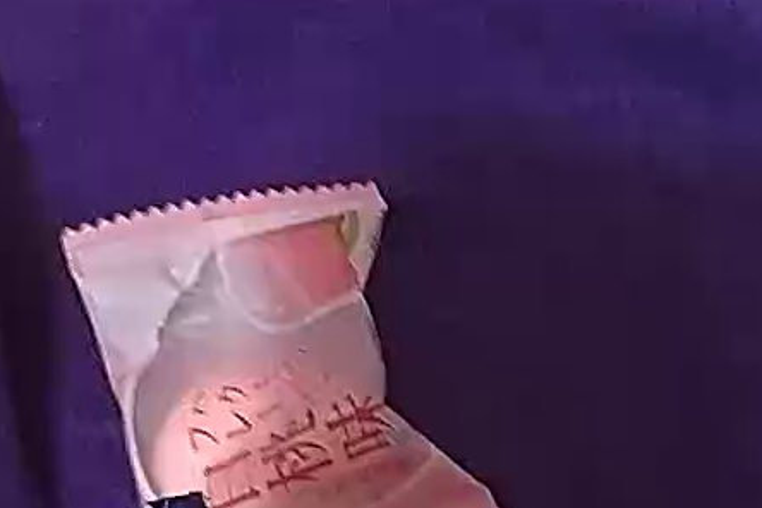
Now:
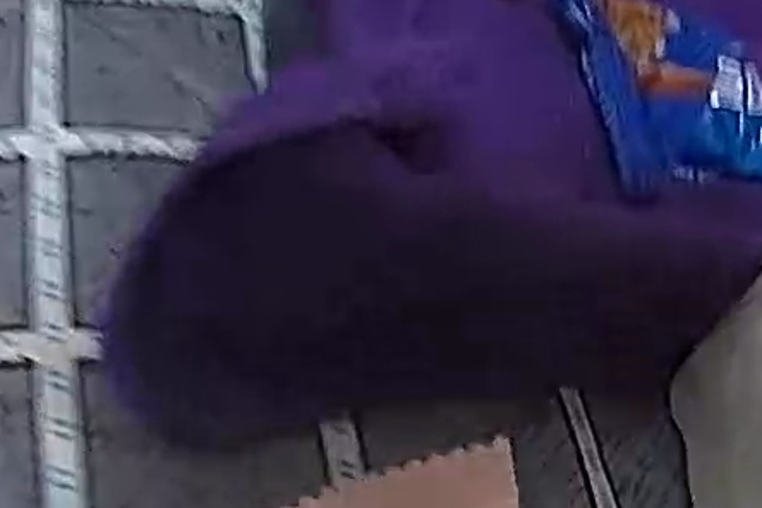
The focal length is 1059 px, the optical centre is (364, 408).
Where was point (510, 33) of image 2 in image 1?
out of view
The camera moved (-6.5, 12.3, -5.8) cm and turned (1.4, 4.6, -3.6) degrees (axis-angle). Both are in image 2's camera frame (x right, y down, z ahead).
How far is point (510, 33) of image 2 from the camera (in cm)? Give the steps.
Match in image 1: out of view, so can't triangulate
Estimated depth ~ 20.0 cm
